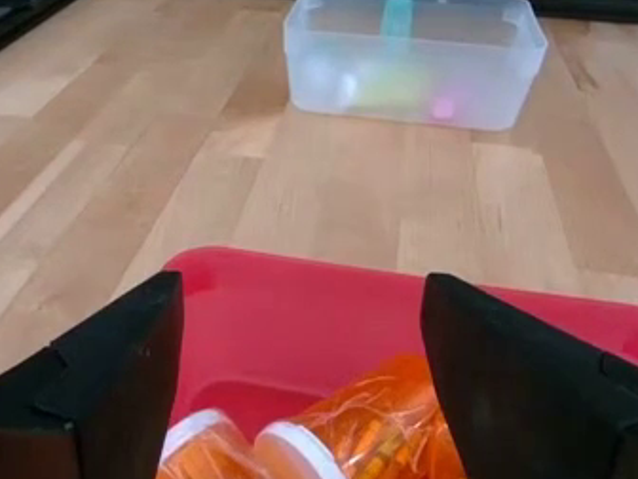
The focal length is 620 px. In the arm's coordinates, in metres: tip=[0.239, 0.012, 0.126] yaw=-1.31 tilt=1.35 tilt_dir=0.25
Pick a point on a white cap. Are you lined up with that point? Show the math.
White cap: pixel (295, 455)
Where the gripper would land, going straight down: below the picture
Gap right in the picture ≈ 0.007 m
Gap up in the picture ≈ 0.033 m
Picture right, in the arm's axes = (cos(yaw), sin(yaw)) = (cos(-1.31), sin(-1.31)) = (0.258, -0.966)
Picture up, in the arm's axes = (-sin(yaw), cos(yaw)) = (0.966, 0.258)
Move = gap right · picture right + gap up · picture up = 0.007 · (0.258, -0.966) + 0.033 · (0.966, 0.258) = (0.034, 0.002) m
Target = tip + move = (0.239, 0.012) + (0.034, 0.002) = (0.273, 0.014) m
Distance to move = √(0.034² + 0.002²) = 0.034 m
Lined up (within 0.02 m)? 0.034 ≥ 0.02, so no
